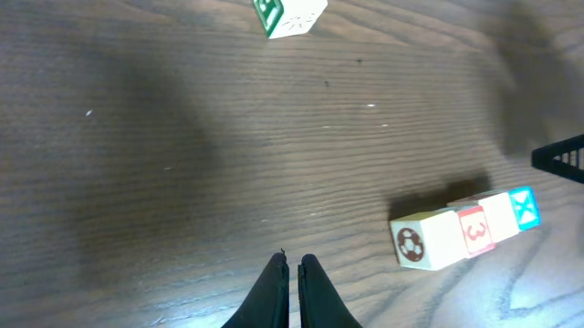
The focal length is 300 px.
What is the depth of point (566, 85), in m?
0.355
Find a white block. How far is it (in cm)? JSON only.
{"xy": [429, 240], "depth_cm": 17.8}
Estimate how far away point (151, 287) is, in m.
0.138
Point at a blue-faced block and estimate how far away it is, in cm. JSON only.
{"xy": [522, 195], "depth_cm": 22.1}
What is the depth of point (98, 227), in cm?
13.4
